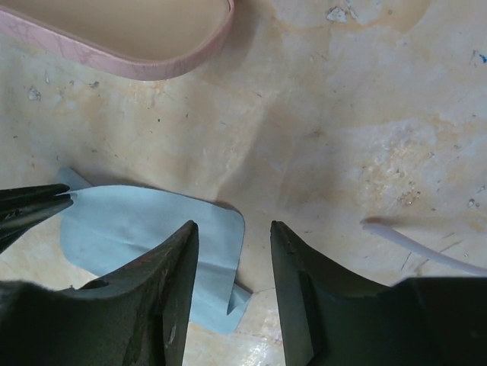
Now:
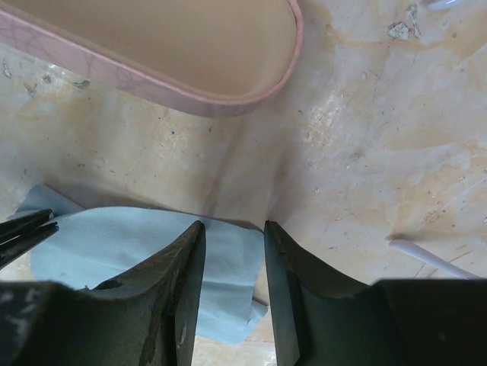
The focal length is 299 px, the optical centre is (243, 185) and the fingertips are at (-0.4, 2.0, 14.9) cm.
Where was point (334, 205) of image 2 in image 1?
[302, 185]
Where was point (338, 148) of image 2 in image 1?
[298, 127]
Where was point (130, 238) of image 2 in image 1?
[128, 213]
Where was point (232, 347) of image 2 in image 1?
[223, 338]
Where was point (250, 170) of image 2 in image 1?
[222, 151]
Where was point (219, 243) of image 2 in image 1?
[202, 222]
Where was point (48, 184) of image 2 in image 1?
[71, 167]
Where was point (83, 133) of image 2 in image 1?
[95, 124]
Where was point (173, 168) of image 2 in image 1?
[161, 152]
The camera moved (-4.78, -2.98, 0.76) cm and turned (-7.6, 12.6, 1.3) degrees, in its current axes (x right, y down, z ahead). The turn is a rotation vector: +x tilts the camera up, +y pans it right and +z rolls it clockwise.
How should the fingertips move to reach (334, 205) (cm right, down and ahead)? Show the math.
Same point in image 1: (302, 185)
Lens distortion: small
Without the rotation = (302, 185) rotated by (7.6, -12.6, -1.3) degrees = (235, 145)
Disparity in x = 235 - 334 = -99 px
Pixels from centre = 235 - 243 = -8 px
Depth = (focal length * move right - pixels from centre * move ahead) / disparity = (299 * (-4.78) - (-8) * 0.76) / (-99) = (-1429.22 - (-6.08)) / (-99) = -1423.14 / (-99) = 14.4 cm
Right of the camera = (x - centre x) * depth / focal length = (334 - 243) * 14.4 / 299 = 4.4 cm
Down from the camera = (y - centre y) * depth / focal length = (205 - 185) * 14.4 / 299 = 1.0 cm
From the fingertips = (right, down, depth) - fingertips = (4.4, 1.0, 14.4) - (-0.4, 2.0, 14.9) = (4.8, -1.0, -0.5) cm
Between the fingers? maybe
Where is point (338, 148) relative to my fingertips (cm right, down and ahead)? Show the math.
Same point in image 1: (298, 127)
Lens distortion: small
Without the rotation = (298, 127) rotated by (7.6, -12.6, -1.3) degrees = (230, 85)
Disparity in x = 230 - 338 = -108 px
Pixels from centre = 230 - 243 = -13 px
Depth = (focal length * move right - pixels from centre * move ahead) / disparity = (299 * (-4.78) - (-13) * 0.76) / (-108) = (-1429.22 - (-9.88)) / (-108) = -1419.34 / (-108) = 13.1 cm
Right of the camera = (x - centre x) * depth / focal length = (338 - 243) * 13.1 / 299 = 4.2 cm
Down from the camera = (y - centre y) * depth / focal length = (148 - 185) * 13.1 / 299 = -1.6 cm
From the fingertips = (right, down, depth) - fingertips = (4.2, -1.6, 13.1) - (-0.4, 2.0, 14.9) = (4.6, -3.6, -1.8) cm
Between the fingers? no
